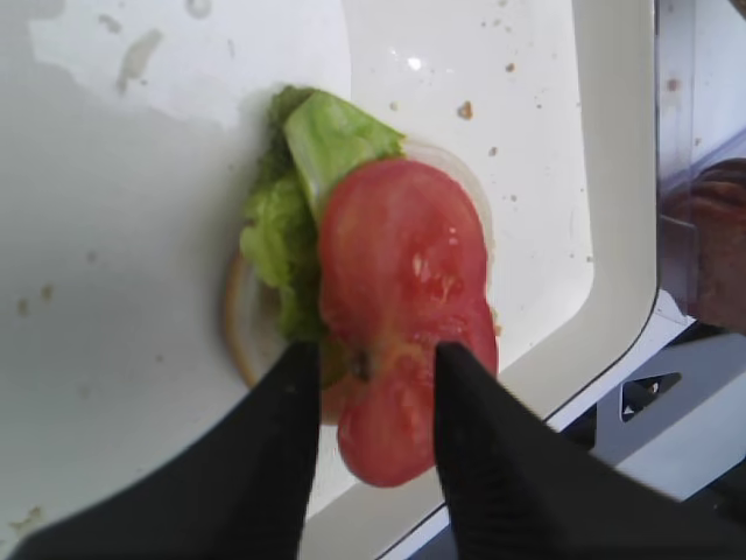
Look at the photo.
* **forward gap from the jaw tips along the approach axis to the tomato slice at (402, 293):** 1.5 cm
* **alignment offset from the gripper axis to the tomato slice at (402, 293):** right by 0.5 cm and up by 1.4 cm
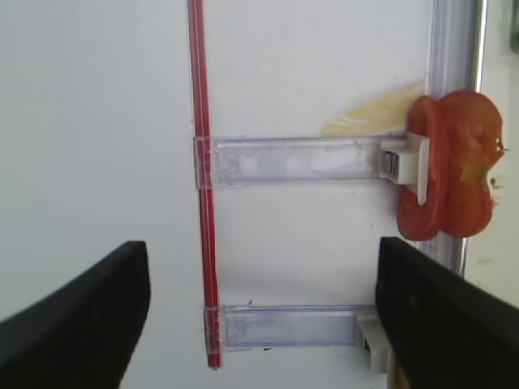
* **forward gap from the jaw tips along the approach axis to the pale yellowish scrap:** 17.7 cm
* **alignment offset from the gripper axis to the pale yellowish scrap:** right by 7.9 cm and up by 0.1 cm
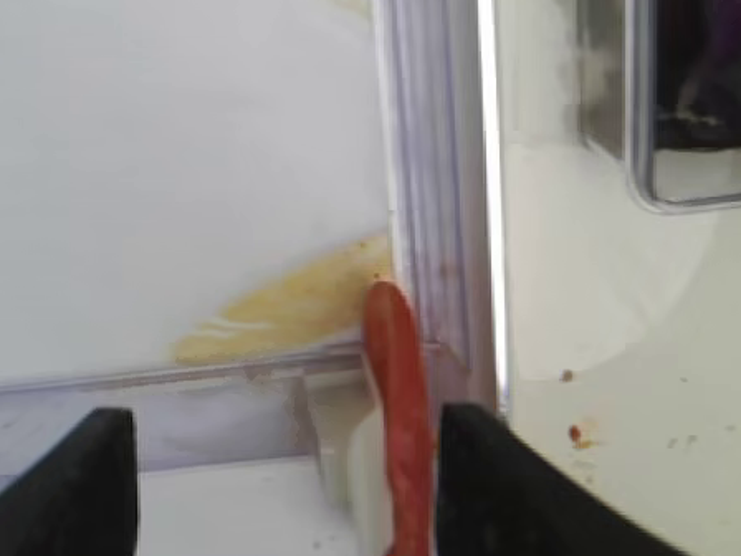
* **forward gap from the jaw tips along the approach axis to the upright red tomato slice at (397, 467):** 7.3 cm
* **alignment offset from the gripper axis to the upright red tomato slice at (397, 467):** right by 2.9 cm and down by 5.1 cm
